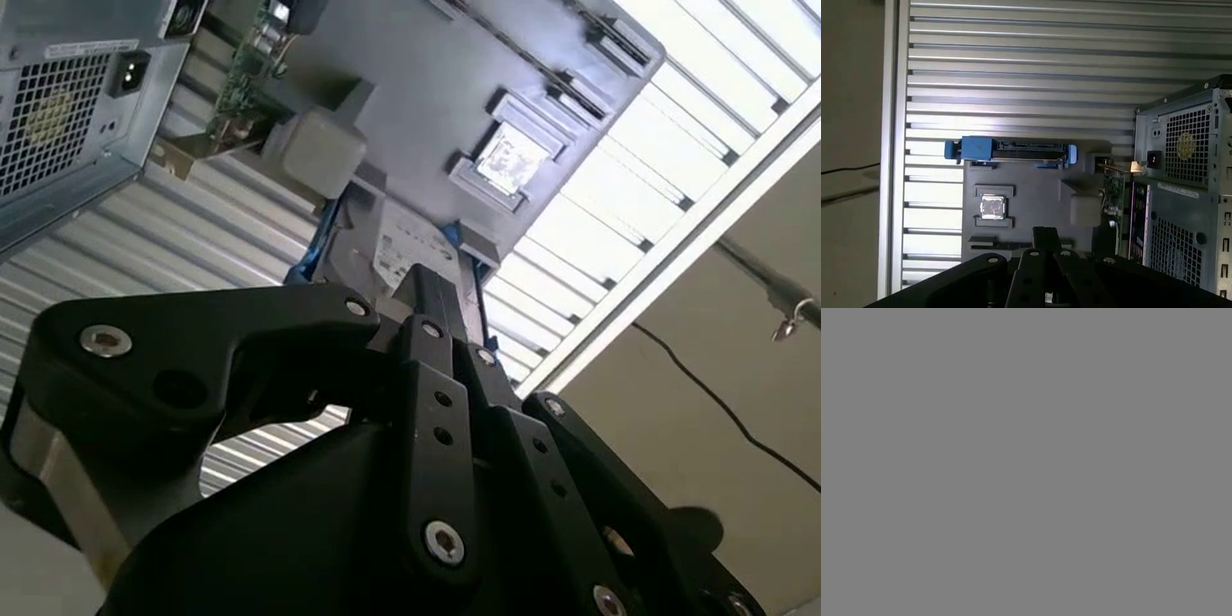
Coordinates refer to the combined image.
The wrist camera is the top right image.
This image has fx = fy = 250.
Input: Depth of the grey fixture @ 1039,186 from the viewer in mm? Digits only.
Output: 370
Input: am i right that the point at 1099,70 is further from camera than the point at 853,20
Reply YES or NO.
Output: NO
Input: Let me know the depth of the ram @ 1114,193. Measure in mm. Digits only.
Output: 312
